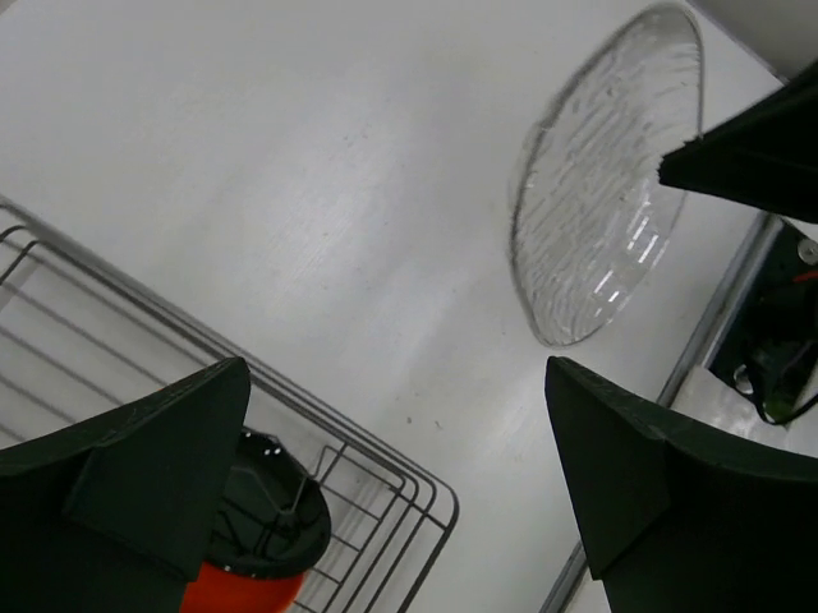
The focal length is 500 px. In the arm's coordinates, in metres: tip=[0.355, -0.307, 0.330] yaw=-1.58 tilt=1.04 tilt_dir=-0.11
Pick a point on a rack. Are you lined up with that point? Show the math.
Rack: at (92, 341)
Where the gripper would land, going straight down: (344, 379)
Error right in the picture ~ -0.211 m
Error up in the picture ~ 0.031 m
Picture right, in the arm's axes = (cos(yaw), sin(yaw)) = (cos(-1.58), sin(-1.58)) = (-0.009, -1.000)
Picture up, in the arm's axes = (-sin(yaw), cos(yaw)) = (1.000, -0.009)
Move = error right * picture right + error up * picture up = -0.211 * (-0.009, -1.000) + 0.031 * (1.000, -0.009) = (0.033, 0.211) m
Target = tip + move = (0.355, -0.307) + (0.033, 0.211) = (0.388, -0.096) m
Distance to move = sqrt(0.033**2 + 0.211**2) = 0.214 m
Lined up (within 0.02 m)? 0.214 >= 0.02, so no
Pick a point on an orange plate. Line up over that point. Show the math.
Orange plate: at (217, 593)
Where the gripper would land, going straight down: (344, 379)
Error right in the picture ~ -0.080 m
Error up in the picture ~ -0.129 m
Picture right, in the arm's axes = (cos(yaw), sin(yaw)) = (cos(-1.58), sin(-1.58)) = (-0.009, -1.000)
Picture up, in the arm's axes = (-sin(yaw), cos(yaw)) = (1.000, -0.009)
Move = error right * picture right + error up * picture up = -0.080 * (-0.009, -1.000) + (-0.129) * (1.000, -0.009) = (-0.128, 0.081) m
Target = tip + move = (0.355, -0.307) + (-0.128, 0.081) = (0.227, -0.226) m
Distance to move = sqrt((-0.128)**2 + 0.081**2) = 0.151 m
Lined up already (within 0.02 m)? 0.151 >= 0.02, so no
